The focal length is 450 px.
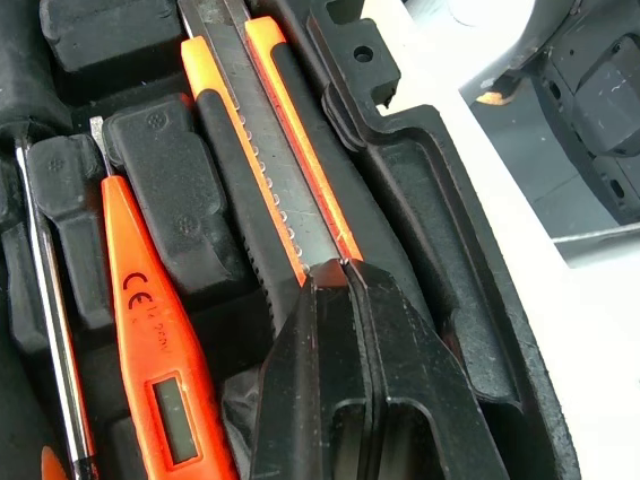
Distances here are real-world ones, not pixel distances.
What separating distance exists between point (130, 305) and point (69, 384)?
22mm

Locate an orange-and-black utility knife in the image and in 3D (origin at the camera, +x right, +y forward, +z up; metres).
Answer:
[283, 160], at (-0.009, 0.111, 0.020)

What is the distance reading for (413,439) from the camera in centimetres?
5.9

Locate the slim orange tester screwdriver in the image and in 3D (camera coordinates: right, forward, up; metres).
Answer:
[156,352], at (-0.035, 0.095, -0.025)

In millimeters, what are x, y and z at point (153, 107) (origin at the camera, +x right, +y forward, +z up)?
(-42, 111, 33)

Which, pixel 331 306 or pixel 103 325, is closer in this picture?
pixel 331 306

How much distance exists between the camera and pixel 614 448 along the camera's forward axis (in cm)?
11.3

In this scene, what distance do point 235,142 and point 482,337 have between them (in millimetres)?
73

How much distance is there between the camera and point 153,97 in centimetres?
13.0

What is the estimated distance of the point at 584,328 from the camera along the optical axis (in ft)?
0.398

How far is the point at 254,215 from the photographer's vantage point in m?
0.106

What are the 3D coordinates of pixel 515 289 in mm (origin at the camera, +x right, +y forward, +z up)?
(40, 94, -10)

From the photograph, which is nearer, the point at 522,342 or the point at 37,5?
the point at 522,342

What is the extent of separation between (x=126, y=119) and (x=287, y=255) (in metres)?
0.053

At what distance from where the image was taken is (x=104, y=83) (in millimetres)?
127

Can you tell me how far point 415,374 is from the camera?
0.063 meters

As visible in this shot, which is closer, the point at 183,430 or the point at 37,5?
the point at 183,430

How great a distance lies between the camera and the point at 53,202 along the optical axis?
0.104 meters

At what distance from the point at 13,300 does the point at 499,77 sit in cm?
33.4
